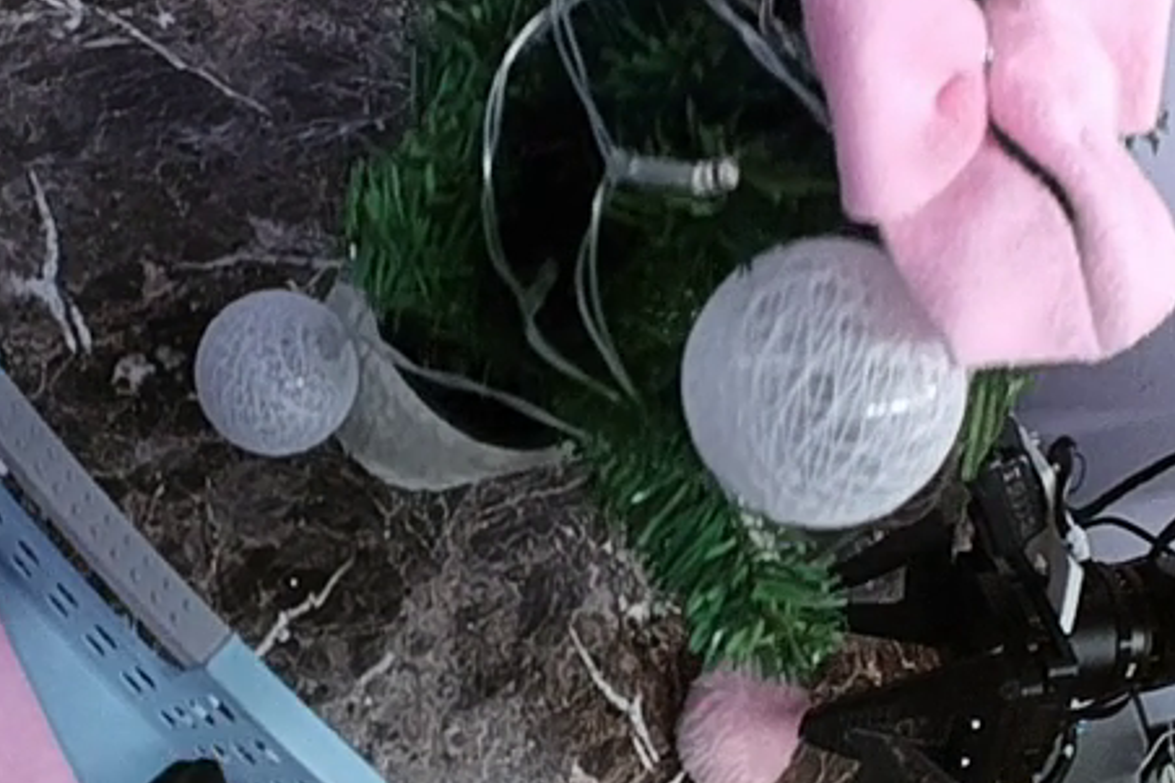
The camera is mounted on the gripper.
[request] Would the silver ball near x=276, y=365 be narrow enough for fingers opened to 2.3 cm?
[reply] Nope
[request] The pompom near x=739, y=724 stays put; if you carried the silver ball near x=276, y=365 there, would you move it right or left across the image?
[reply] Right
[request] To put the silver ball near x=276, y=365 at the pompom near x=739, y=724, which way in the frame must it move? Answer with up or down.
[reply] Down
